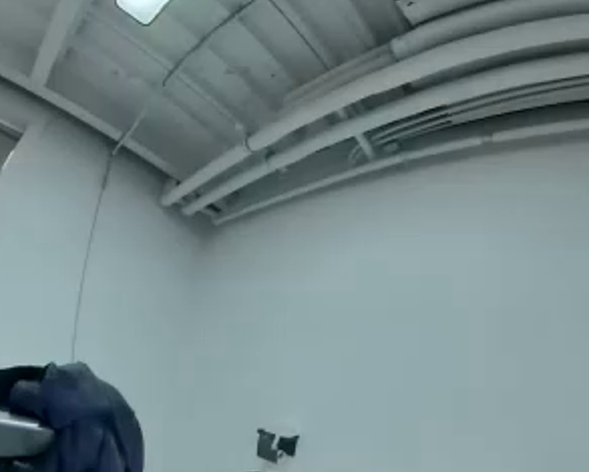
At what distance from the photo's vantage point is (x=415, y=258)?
4.293 feet

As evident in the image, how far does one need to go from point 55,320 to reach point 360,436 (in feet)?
5.617

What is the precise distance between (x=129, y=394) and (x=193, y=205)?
4.514 ft

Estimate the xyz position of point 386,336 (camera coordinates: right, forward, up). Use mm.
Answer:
(391, 1190, -399)

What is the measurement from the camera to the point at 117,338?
162.6 cm

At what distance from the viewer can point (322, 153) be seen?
207.4 cm

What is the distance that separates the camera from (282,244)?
186.0cm

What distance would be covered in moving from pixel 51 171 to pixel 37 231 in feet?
1.313

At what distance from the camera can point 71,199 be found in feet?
5.394

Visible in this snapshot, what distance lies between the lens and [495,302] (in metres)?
1.018

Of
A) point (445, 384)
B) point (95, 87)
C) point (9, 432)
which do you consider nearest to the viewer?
point (9, 432)

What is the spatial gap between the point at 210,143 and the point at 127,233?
2.692 feet

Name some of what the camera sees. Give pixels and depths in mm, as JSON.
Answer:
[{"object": "cloth", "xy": [89, 432], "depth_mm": 150}]

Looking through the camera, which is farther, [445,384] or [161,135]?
[161,135]

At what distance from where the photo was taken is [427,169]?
151.5 centimetres

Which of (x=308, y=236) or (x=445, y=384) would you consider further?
(x=308, y=236)

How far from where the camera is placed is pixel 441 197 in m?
1.389

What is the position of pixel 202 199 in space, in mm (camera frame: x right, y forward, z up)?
(-632, 2101, 267)
